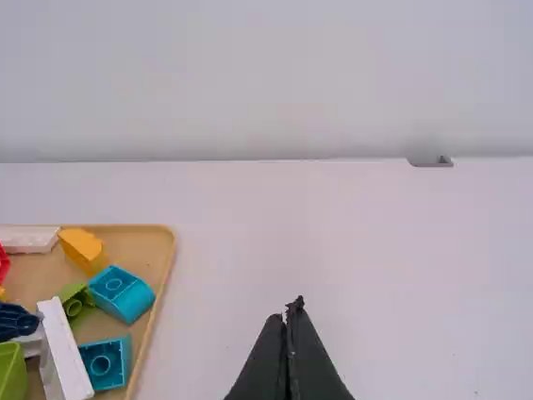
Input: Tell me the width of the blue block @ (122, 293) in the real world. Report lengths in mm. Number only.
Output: 38
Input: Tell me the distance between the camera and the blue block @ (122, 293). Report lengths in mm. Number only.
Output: 309
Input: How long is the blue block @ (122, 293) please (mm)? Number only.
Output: 59
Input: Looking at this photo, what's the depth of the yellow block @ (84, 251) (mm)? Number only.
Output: 339
